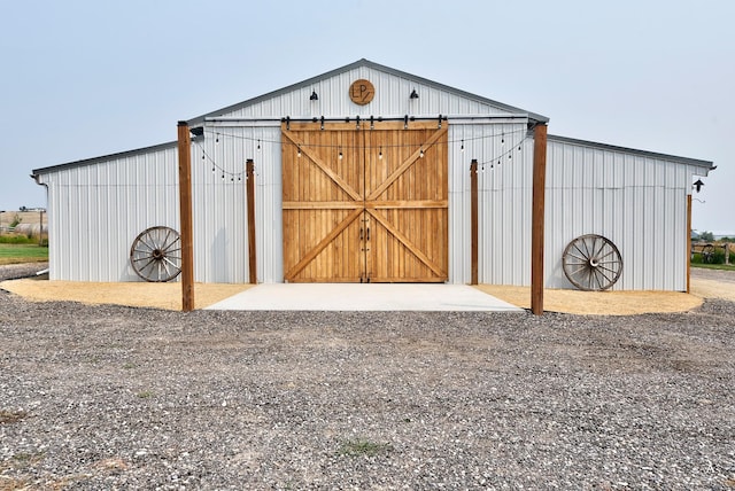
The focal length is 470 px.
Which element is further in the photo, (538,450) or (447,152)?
(447,152)

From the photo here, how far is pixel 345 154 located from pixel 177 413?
8.86 metres

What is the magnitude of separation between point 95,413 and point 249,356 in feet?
5.42

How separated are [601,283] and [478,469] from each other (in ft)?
30.6

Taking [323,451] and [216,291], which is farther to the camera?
[216,291]

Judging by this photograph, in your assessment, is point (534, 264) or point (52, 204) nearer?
point (534, 264)

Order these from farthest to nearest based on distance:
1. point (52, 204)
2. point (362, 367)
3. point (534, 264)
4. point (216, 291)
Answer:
point (52, 204), point (216, 291), point (534, 264), point (362, 367)

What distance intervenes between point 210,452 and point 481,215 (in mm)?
9376

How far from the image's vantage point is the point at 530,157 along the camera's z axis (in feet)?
35.8

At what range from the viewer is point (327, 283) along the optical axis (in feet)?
36.5

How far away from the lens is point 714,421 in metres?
3.01

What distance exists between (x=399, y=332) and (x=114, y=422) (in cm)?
343

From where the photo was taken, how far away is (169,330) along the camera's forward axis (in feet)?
19.1

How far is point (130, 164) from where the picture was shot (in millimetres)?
11242

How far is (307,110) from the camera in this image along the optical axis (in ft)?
36.9

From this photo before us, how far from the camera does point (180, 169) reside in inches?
282

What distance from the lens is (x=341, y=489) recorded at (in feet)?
6.97

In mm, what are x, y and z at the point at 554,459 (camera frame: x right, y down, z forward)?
(958, 1099, 2434)

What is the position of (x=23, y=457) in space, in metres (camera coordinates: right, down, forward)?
(-1.74, 1.07, 2.39)

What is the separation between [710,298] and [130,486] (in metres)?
10.3

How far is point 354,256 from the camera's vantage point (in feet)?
36.9

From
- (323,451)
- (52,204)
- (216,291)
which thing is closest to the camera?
(323,451)

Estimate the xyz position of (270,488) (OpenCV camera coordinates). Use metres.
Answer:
(-0.44, 1.09, 2.13)
